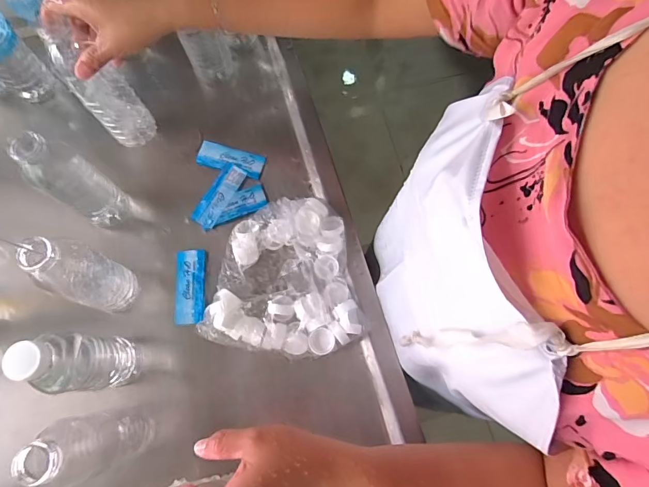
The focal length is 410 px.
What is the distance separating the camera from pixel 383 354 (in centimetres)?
48.8

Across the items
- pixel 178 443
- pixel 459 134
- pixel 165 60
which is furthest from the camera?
pixel 165 60

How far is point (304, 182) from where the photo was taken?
1.854 feet

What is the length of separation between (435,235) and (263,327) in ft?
0.868

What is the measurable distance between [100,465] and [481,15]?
56.5 centimetres

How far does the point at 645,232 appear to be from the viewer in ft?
0.627

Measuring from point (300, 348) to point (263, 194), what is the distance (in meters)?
0.212

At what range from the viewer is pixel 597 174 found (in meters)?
0.208

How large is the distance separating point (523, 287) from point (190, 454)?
16.74 inches

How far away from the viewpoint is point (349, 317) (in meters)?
0.490

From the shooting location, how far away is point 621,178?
0.655 feet

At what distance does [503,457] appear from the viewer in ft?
1.144

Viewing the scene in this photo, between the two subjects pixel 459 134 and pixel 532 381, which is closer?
pixel 532 381

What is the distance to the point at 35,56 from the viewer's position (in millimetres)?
577

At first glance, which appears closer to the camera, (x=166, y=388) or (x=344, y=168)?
(x=166, y=388)

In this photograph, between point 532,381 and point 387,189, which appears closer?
point 532,381

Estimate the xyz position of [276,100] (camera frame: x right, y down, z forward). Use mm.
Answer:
(-76, -226, 643)

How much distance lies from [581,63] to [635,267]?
11.2cm

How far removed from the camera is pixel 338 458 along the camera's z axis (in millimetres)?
318

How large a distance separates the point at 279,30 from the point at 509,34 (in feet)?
0.821

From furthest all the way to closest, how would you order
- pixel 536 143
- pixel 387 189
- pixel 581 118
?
pixel 387 189 > pixel 536 143 > pixel 581 118

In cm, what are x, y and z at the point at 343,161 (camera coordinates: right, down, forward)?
(7.2, -31.3, 154.3)

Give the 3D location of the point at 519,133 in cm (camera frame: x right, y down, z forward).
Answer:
(12.0, -6.8, 25.1)
